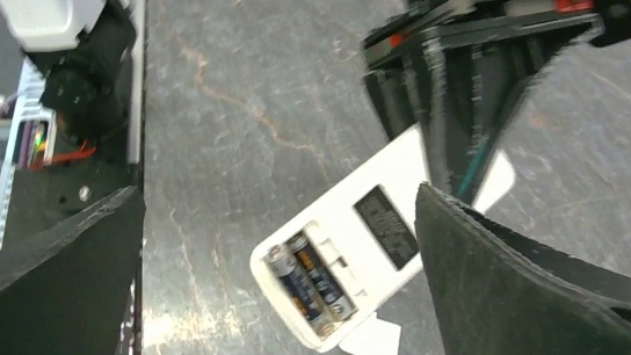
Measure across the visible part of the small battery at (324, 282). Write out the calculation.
True size ≈ 4.3 cm
Edges: (293, 236), (348, 317)
Apparent size = sqrt((348 - 293)^2 + (317 - 236)^2) = 98 px
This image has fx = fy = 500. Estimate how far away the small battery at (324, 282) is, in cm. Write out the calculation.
Distance from the camera = focal length * true size / apparent size = 500 * 4.3 / 98 = 21.9 cm
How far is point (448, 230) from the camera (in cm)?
12.0
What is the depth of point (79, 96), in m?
0.407
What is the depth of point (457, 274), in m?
0.113
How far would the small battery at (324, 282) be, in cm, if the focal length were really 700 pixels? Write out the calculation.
Distance from the camera = focal length * true size / apparent size = 700 * 4.3 / 98 = 30.7 cm
